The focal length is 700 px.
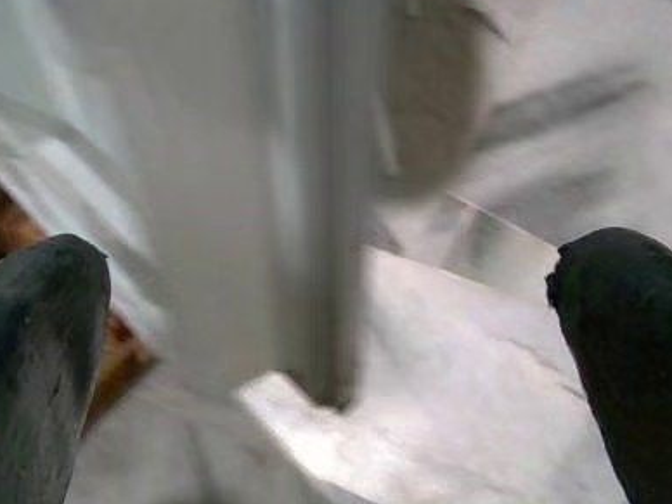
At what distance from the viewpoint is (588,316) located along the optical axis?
0.095m

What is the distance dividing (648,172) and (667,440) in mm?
1069

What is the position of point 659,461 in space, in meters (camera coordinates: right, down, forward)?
(0.036, 0.023, 0.081)

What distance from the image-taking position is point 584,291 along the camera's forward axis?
96mm

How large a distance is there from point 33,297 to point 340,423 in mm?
777

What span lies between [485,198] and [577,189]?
5.29 inches

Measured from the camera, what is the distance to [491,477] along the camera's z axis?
79.7 centimetres

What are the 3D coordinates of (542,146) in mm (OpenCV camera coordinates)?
(313, -161, 1080)

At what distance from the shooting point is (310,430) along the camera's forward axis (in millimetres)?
823

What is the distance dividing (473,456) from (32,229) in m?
0.541

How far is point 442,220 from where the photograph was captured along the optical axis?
0.994 metres

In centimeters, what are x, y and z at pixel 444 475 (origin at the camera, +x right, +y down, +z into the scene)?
(11.9, 24.7, 79.7)

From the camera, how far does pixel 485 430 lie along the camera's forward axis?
82.7cm

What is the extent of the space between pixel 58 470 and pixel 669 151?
1.145m

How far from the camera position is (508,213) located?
100.1cm

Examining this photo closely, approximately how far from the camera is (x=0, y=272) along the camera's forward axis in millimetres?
84

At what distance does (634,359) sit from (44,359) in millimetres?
66

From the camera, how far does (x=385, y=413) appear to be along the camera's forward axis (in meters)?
0.836
